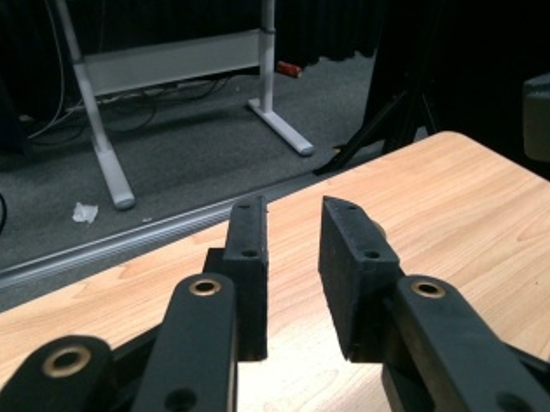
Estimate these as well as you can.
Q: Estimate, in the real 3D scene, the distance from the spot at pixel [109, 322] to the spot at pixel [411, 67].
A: 50.8 inches
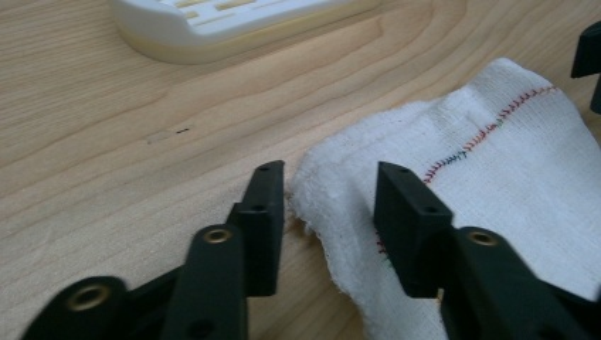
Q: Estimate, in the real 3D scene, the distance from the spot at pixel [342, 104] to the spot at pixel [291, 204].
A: 2.6 inches
